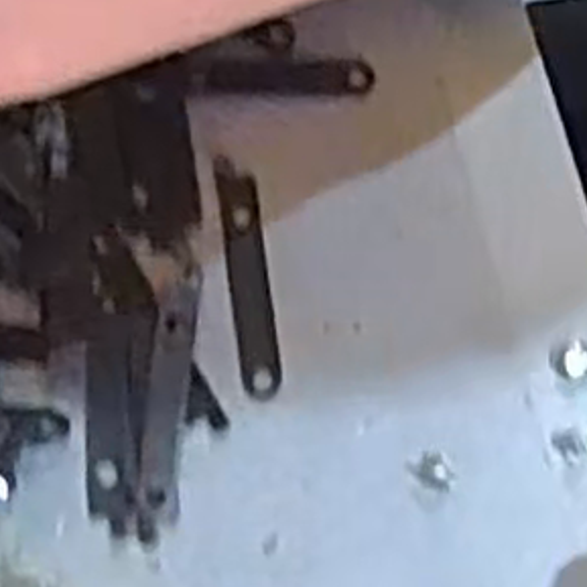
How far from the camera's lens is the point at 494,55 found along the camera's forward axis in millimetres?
331

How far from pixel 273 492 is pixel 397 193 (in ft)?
0.231

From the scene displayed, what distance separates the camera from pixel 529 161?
0.324 meters

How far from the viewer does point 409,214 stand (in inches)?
12.82

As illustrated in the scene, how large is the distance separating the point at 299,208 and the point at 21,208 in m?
0.063

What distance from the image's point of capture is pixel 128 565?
1.043 ft

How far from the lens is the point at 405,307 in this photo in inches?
12.70

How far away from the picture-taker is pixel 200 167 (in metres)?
0.332

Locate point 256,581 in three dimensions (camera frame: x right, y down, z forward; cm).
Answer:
(-0.7, 6.0, 31.5)

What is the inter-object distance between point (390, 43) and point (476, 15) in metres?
0.021

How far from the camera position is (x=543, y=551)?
311mm

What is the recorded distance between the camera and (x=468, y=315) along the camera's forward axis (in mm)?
322

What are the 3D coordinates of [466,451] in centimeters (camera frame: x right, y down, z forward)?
(3.7, 3.4, 31.6)

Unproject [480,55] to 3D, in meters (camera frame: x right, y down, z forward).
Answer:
(0.043, -0.055, 0.332)

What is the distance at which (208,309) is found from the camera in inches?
12.85

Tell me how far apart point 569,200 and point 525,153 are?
0.014 meters

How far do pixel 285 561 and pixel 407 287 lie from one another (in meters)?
0.064

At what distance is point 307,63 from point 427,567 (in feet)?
0.378
